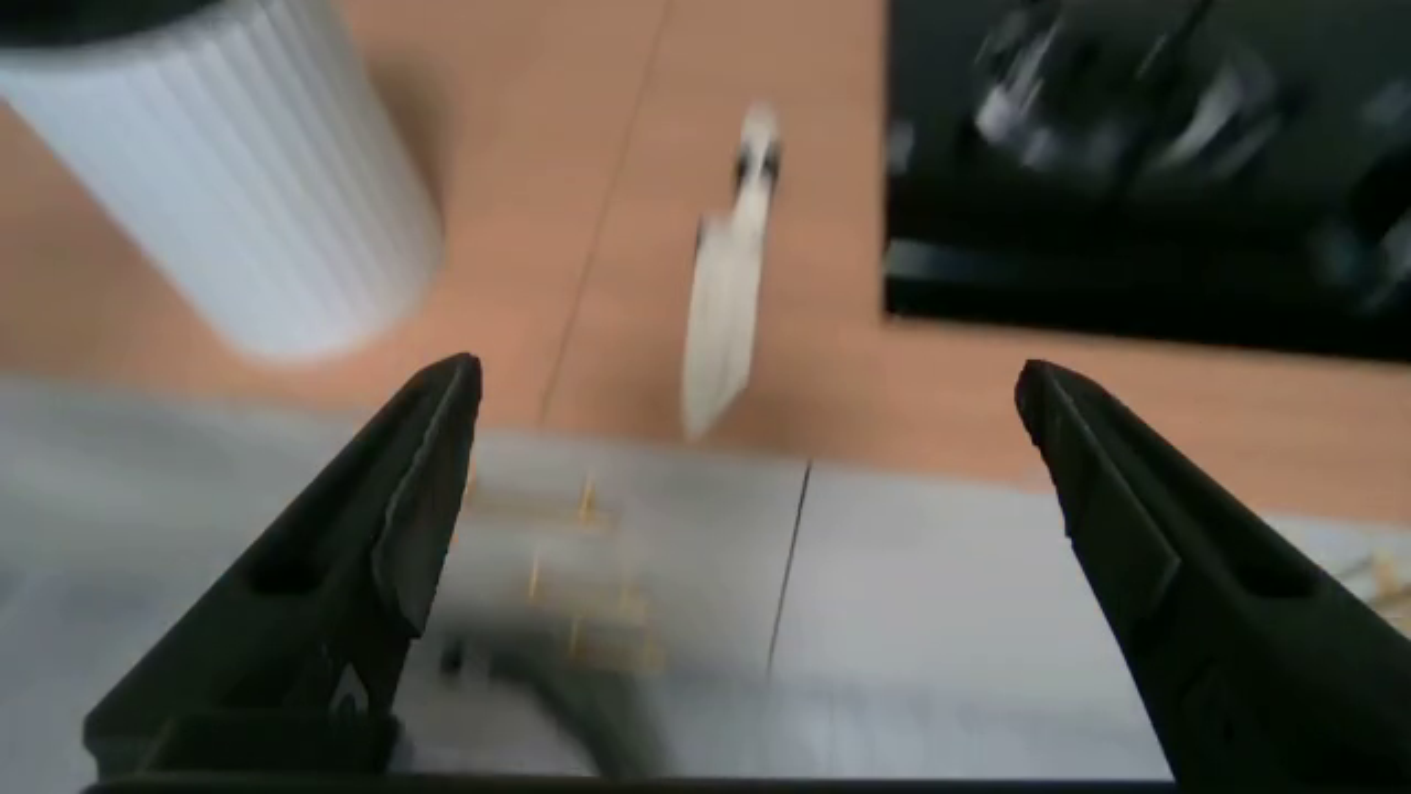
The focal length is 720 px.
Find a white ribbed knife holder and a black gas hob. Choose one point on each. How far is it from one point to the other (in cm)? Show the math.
White ribbed knife holder: at (212, 117), depth ≈ 31.5 cm
Black gas hob: at (1149, 151), depth ≈ 47.8 cm
Gap in the image plane ≈ 51.9 cm
Depth gap = 47.8 − 31.5 = 16.3 cm
Total distance = √(gap in the image plane² + depth gap²) = √(51.9² + 16.3²) = 54.4 cm
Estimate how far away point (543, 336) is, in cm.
42.7
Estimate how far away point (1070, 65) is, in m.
0.513
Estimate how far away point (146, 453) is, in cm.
57.7
